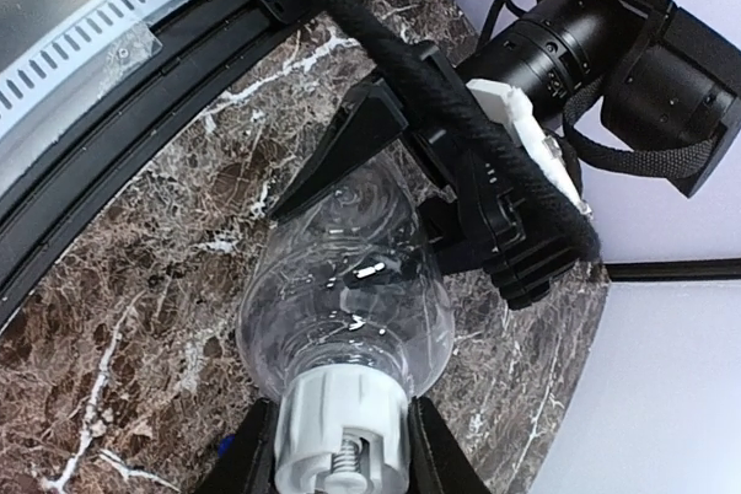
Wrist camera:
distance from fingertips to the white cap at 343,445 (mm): 21
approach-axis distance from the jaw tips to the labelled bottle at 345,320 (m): 0.023
